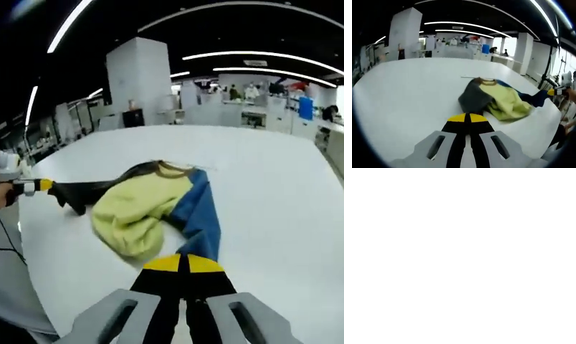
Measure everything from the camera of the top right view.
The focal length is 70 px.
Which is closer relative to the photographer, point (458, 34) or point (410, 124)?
point (410, 124)

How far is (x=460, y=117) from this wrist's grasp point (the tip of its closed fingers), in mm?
28

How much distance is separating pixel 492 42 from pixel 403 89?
6840mm

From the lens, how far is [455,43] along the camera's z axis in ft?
16.99

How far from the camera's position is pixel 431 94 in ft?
0.99

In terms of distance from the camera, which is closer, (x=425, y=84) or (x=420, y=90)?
(x=420, y=90)

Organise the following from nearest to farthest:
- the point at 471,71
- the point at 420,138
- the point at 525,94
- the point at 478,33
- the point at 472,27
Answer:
the point at 420,138
the point at 525,94
the point at 471,71
the point at 472,27
the point at 478,33

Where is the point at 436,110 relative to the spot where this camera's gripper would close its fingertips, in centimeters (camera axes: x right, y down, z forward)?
(-10.5, 4.8, 11.1)

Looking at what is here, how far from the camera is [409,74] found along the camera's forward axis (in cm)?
43.0

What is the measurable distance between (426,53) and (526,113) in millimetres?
2764

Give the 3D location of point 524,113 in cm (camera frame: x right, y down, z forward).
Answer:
(23.6, 12.8, 21.8)

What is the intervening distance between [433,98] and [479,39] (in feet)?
20.86

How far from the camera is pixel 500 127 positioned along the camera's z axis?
0.19 m

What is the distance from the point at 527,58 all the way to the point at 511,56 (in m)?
1.43

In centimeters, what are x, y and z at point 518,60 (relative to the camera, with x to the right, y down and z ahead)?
(287.0, -127.2, 329.5)

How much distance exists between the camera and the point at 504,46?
15.922ft

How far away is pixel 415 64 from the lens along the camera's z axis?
2.038ft

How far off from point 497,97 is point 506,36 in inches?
242.09

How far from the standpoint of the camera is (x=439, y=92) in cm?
32.1

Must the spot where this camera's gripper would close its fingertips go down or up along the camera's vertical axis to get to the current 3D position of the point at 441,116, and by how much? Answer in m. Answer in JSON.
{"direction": "down", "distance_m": 0.061}

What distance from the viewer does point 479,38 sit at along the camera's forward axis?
5.29m

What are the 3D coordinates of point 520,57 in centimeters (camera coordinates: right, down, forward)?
(290.8, -138.1, 314.1)

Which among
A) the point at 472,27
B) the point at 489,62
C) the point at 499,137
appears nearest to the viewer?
the point at 499,137

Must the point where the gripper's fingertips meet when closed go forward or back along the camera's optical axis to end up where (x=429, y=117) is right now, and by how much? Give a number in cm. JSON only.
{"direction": "forward", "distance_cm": 8.1}

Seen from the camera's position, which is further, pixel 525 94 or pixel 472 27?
pixel 472 27

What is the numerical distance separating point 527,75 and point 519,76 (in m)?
4.26

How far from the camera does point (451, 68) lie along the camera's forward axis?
0.61m
